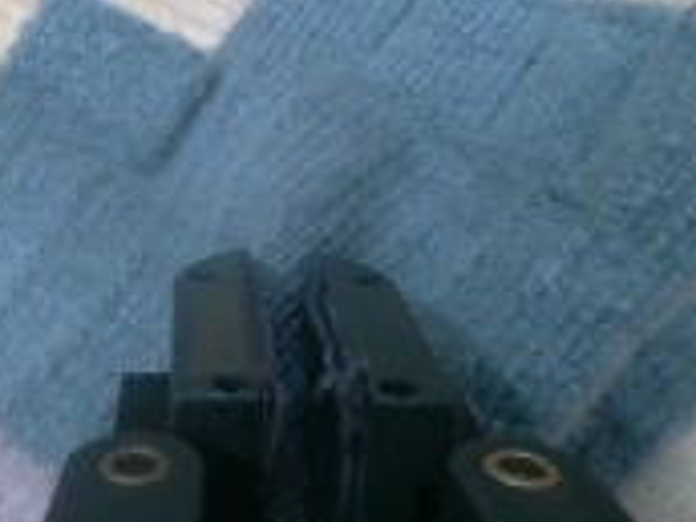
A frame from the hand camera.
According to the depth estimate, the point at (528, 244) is eleven centimetres from the camera.
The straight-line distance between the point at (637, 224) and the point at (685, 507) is four centimetres.
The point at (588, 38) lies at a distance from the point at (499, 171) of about two centimetres.
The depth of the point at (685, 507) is twelve centimetres.
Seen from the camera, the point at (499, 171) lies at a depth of eleven centimetres.
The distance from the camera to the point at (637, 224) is eleven centimetres.
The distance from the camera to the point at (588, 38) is twelve centimetres.
